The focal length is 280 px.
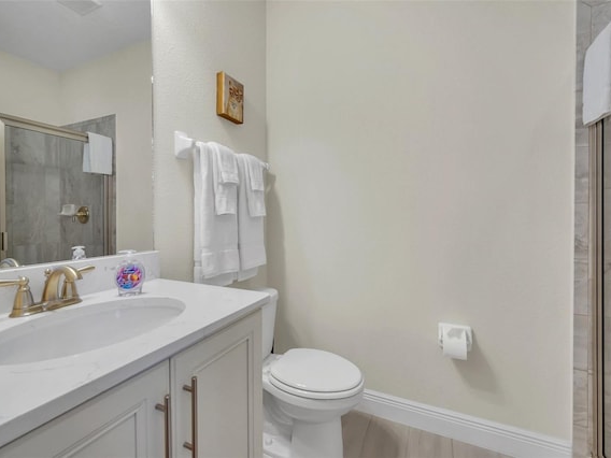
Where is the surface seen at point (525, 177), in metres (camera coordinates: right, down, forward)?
(1.00, -0.23, 1.28)

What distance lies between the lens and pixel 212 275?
51.2 inches

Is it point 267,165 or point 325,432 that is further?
point 267,165

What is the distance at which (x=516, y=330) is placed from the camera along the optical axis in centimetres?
131

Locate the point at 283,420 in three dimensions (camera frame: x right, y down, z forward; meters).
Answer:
(-0.11, 0.94, 1.39)

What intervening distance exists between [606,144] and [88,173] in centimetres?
196

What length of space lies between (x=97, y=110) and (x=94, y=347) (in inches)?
31.1

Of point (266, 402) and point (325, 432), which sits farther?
point (266, 402)

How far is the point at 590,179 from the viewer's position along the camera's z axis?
3.77 feet

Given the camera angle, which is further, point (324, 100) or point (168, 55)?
point (324, 100)

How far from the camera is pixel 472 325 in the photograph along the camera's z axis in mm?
1378

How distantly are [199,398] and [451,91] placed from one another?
63.8 inches

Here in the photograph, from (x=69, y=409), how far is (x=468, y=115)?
1.69 m

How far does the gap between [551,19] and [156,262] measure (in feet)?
6.49

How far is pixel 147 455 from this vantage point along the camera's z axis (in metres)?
0.56

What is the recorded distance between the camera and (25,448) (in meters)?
0.38

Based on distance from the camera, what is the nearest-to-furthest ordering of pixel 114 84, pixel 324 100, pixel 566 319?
pixel 114 84
pixel 566 319
pixel 324 100

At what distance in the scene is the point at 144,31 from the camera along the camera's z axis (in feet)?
3.69

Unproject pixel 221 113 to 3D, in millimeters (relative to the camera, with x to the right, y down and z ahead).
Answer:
(-435, -595, 1457)

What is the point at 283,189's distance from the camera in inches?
71.7

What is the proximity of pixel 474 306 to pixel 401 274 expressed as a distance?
37 cm

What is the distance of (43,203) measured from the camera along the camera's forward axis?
0.86 meters

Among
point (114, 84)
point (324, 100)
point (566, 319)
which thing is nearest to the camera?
point (114, 84)
